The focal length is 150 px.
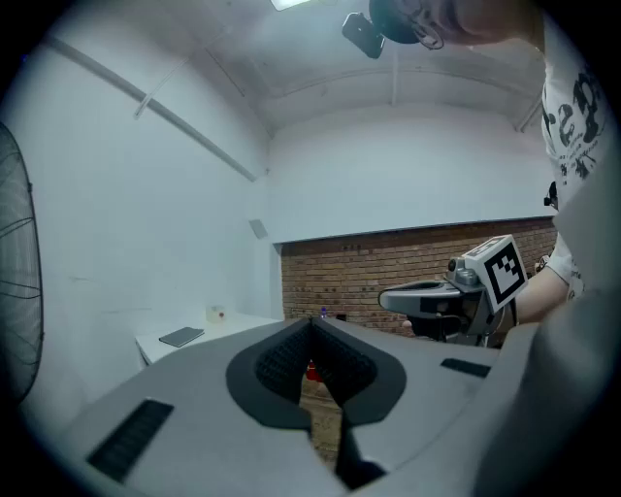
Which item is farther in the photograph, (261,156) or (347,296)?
(261,156)

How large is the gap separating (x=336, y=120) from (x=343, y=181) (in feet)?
3.773

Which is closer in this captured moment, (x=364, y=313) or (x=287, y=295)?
(x=364, y=313)

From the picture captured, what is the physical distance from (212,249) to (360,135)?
218.6 cm

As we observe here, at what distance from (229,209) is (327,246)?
3.702 feet

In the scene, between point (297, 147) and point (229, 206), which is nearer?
point (229, 206)

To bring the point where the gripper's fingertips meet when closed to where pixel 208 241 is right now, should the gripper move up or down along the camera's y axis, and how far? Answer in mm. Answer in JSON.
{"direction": "up", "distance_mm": 105}

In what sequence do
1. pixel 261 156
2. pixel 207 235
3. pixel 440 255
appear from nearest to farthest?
1. pixel 207 235
2. pixel 440 255
3. pixel 261 156

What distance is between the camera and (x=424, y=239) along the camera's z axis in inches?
54.35

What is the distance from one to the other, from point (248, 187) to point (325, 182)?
3.023ft

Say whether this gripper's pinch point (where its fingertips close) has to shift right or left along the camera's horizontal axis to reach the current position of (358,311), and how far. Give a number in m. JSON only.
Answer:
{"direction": "right", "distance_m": 0.499}

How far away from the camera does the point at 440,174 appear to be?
1.260 m

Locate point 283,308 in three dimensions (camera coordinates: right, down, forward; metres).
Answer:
(-0.339, 0.748, 1.707)

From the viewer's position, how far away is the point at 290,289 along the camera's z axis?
1.730 metres

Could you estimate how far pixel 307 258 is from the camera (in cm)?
174.3

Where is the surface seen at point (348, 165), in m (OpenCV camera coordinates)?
(0.453, -0.996, 1.613)

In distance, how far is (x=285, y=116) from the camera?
1802 millimetres

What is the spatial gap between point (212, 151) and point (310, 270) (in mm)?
1626

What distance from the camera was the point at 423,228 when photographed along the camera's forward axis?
139.6 centimetres

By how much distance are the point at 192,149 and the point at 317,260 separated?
1.672 meters

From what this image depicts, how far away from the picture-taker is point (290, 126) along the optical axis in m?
2.047

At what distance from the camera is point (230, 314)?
3.837 ft

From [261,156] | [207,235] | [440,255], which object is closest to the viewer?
[207,235]

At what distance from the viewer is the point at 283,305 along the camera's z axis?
5.624 feet

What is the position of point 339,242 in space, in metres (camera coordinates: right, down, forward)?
(0.319, -0.061, 1.663)

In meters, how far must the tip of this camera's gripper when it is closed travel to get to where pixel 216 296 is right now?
1.308

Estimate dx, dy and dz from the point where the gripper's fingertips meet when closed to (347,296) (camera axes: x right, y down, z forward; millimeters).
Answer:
(390, 484, 1419)
